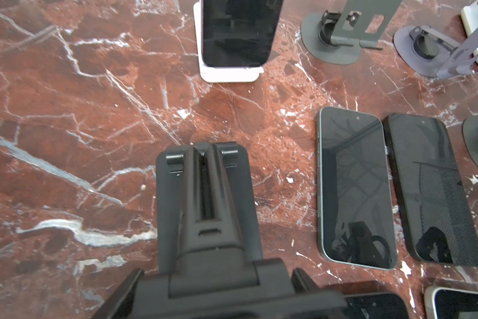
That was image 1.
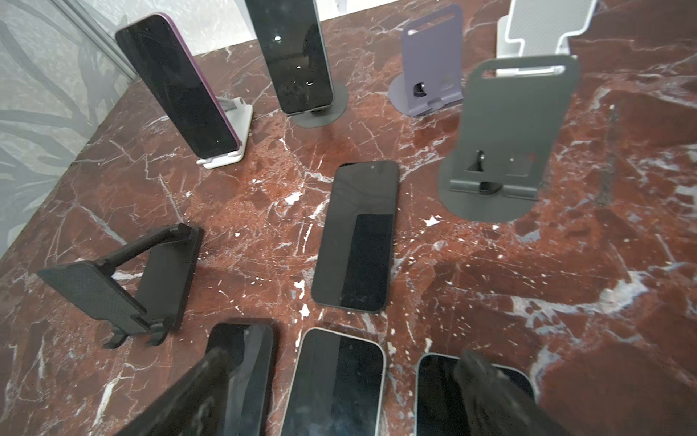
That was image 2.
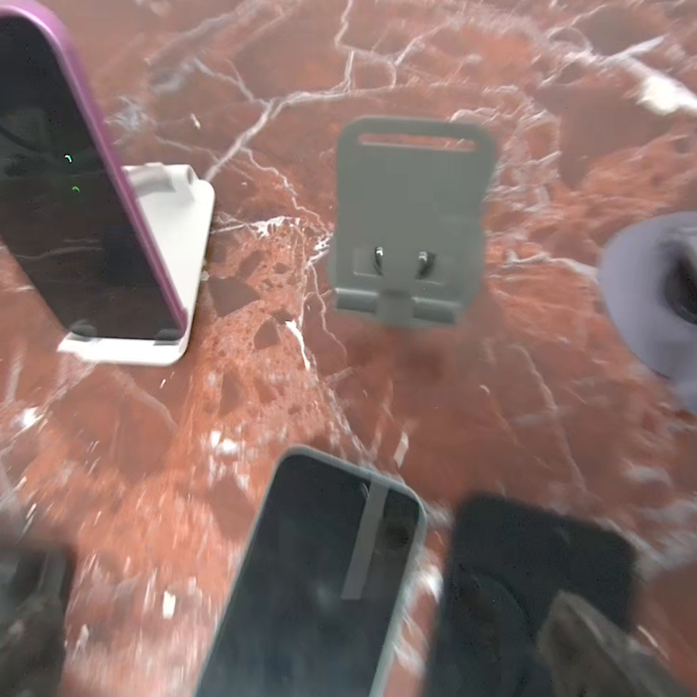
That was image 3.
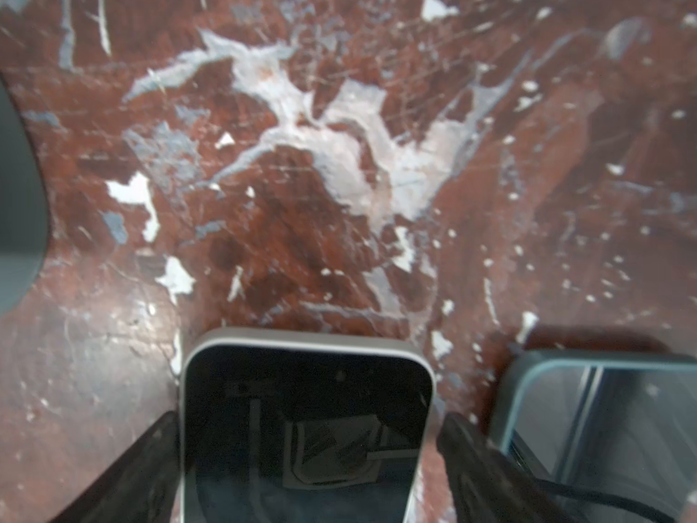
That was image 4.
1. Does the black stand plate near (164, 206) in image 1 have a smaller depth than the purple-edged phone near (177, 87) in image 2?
Yes.
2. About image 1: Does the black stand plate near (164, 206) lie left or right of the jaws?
left
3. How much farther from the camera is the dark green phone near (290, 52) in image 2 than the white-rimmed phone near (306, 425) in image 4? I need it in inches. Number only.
7.1
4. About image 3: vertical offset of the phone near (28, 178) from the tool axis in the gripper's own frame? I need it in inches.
2.1 up
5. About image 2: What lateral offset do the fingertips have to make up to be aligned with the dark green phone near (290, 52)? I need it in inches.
2.0 to the left
